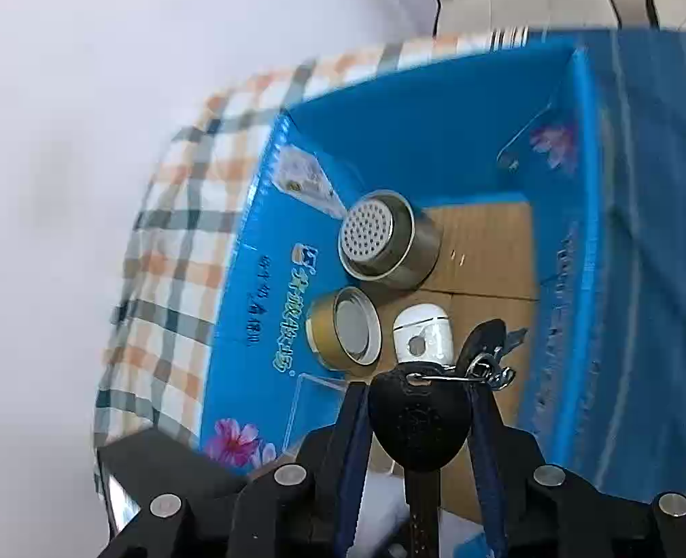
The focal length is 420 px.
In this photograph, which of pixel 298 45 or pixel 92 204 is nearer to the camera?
pixel 92 204

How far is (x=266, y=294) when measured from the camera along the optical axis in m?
0.328

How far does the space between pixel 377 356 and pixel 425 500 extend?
223mm

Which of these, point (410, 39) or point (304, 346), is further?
point (410, 39)

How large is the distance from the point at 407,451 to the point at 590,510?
57 millimetres

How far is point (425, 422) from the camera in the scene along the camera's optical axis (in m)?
0.105

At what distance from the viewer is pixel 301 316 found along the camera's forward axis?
1.121ft

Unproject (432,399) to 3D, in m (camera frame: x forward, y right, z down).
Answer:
(0.106, 0.023, 0.032)

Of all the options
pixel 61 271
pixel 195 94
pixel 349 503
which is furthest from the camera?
pixel 195 94

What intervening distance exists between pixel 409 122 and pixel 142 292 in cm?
50.2

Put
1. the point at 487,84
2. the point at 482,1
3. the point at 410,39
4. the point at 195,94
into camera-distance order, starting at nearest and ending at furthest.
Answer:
the point at 487,84 < the point at 195,94 < the point at 482,1 < the point at 410,39

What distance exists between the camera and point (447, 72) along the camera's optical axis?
0.235m

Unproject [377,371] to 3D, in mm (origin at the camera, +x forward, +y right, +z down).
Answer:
(337, 27, 75)

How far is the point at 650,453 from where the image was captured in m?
0.193

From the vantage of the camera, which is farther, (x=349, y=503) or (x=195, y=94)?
(x=195, y=94)

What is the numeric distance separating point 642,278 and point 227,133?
0.536 metres

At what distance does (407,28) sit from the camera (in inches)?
39.78

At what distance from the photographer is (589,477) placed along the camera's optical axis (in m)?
0.215

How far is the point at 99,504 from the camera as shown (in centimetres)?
56.2

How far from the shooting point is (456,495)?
261 millimetres

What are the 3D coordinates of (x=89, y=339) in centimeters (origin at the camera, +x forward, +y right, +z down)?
(56.1, -40.0, 8.9)

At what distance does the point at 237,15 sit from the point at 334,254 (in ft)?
1.917
